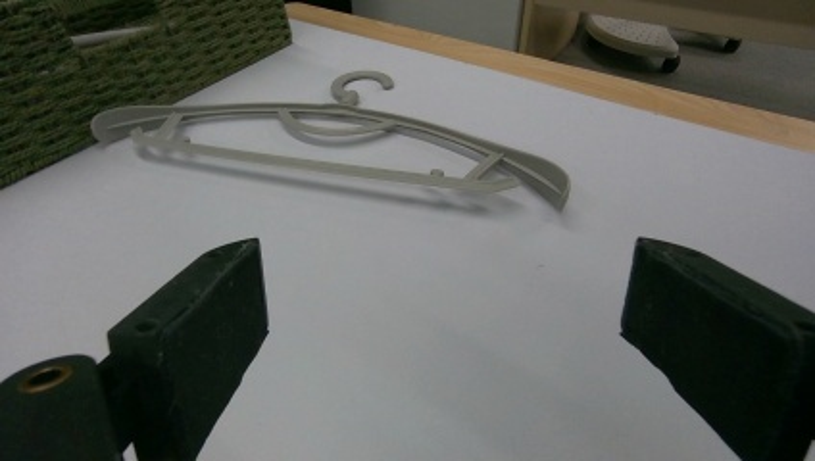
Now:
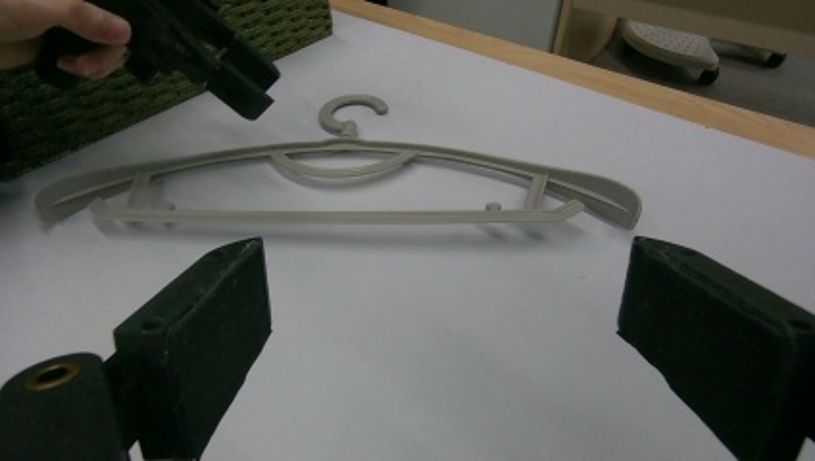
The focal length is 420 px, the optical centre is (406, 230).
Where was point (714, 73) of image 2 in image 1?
[675, 61]
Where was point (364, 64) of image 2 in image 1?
[324, 71]
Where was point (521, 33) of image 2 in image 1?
[487, 32]
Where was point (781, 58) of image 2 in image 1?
[737, 43]
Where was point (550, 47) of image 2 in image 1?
[516, 44]
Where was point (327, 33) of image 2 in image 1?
[287, 42]
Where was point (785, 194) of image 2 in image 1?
[729, 174]
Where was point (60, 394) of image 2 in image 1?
on the gripper
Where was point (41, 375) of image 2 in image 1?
on the gripper
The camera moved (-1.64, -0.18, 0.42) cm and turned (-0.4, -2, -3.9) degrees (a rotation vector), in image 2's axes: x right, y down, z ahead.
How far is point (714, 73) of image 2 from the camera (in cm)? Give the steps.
In image 1: (675, 61)
Lens distortion: small
Corrected for the turn = (675, 61) rotated by (0.4, 2, 3.9) degrees = (708, 73)
Disparity in x = 708 - 714 = -6 px, too small to triangulate
Estimated depth ≈ 152.1 cm
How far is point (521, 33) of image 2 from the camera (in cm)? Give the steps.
In image 1: (487, 32)
Lens distortion: small
Corrected for the turn = (487, 32) rotated by (0.4, 2, 3.9) degrees = (516, 33)
Disparity in x = 516 - 521 = -5 px, too small to triangulate
Estimated depth ≈ 141.3 cm
